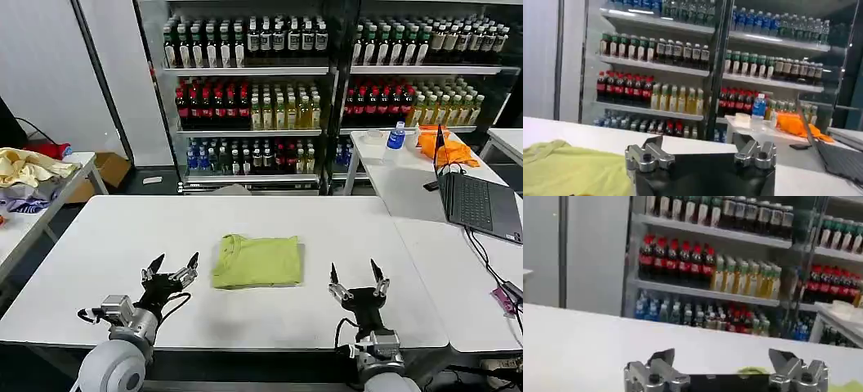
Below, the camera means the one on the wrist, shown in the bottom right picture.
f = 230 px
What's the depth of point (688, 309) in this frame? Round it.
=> 1.5 metres.
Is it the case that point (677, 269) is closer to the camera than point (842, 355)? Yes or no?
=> No.
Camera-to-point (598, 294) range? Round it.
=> 2.0 metres.
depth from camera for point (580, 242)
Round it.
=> 1.9 metres.
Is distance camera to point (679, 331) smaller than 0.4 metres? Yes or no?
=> No.
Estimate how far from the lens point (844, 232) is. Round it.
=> 1.4 metres.
